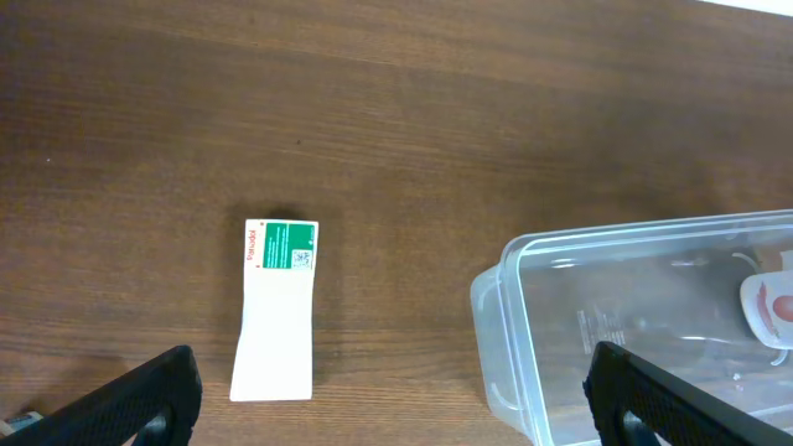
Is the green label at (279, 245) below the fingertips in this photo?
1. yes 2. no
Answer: 2.
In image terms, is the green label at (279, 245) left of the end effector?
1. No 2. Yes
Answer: 2.
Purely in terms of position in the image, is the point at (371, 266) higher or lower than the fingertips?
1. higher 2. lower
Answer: 1.
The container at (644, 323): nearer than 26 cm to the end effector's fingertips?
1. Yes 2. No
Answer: 2.
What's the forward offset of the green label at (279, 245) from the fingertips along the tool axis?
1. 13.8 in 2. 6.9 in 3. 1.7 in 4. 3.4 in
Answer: 2.
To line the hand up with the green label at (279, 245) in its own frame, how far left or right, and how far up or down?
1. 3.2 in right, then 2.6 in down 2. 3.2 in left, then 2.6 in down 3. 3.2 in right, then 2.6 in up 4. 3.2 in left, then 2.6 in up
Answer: 2.
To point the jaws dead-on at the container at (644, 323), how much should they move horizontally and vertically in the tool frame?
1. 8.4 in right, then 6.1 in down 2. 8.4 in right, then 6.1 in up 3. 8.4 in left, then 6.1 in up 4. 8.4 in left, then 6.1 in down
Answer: 1.
